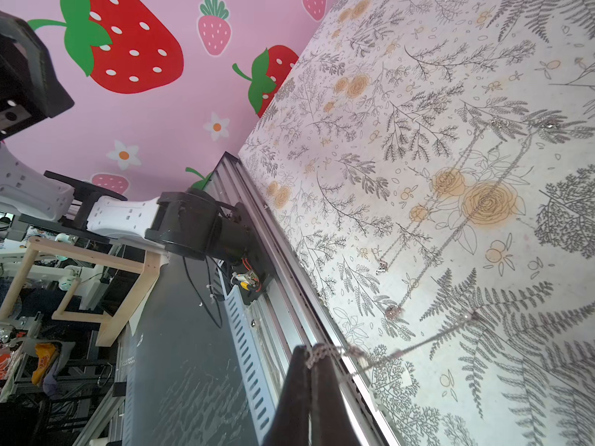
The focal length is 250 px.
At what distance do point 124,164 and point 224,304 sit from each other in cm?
40.3

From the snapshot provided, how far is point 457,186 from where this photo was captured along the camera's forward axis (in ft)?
0.754

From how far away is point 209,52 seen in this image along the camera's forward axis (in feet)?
1.769

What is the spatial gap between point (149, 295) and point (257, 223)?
0.436 metres

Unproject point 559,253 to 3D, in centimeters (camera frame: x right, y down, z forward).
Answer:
(18.4, 2.0, 16.8)

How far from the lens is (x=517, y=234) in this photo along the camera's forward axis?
0.187 metres

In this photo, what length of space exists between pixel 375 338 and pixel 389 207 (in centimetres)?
12.8

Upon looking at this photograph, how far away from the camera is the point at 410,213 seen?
0.255m

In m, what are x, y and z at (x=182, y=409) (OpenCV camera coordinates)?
(-0.185, 0.280, 0.418)

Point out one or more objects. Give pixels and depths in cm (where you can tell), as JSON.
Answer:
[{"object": "thin silver necklace", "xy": [440, 335]}, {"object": "small round pendant", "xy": [392, 311], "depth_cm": 23.3}]

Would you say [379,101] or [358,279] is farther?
[379,101]

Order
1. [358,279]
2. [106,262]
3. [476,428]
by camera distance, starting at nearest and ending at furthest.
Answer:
[476,428], [358,279], [106,262]

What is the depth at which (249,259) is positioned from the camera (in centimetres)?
40.8

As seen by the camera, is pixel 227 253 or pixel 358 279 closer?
pixel 358 279

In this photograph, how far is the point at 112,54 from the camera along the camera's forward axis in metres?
0.482

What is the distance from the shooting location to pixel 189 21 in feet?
1.643

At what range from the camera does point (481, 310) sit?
18.9 centimetres

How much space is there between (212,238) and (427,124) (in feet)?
1.042
